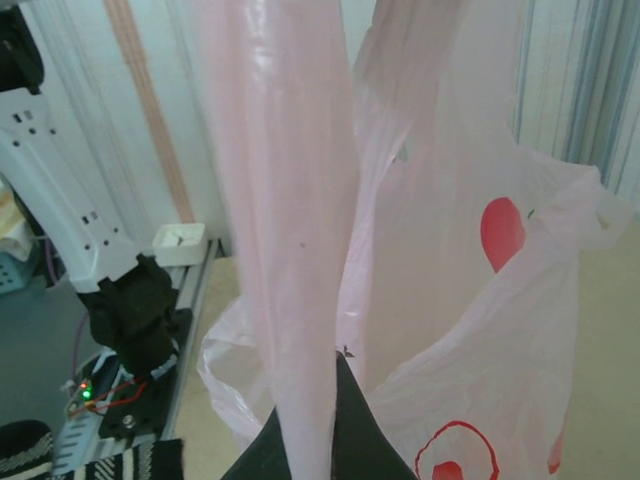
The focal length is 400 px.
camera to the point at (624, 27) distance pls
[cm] 64.1 centimeters.
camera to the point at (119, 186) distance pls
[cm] 71.7 centimeters.
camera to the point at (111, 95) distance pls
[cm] 64.2 centimeters.
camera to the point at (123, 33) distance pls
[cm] 60.2 centimeters.
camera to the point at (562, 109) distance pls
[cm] 72.5 centimeters.
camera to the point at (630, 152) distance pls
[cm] 68.4 centimeters.
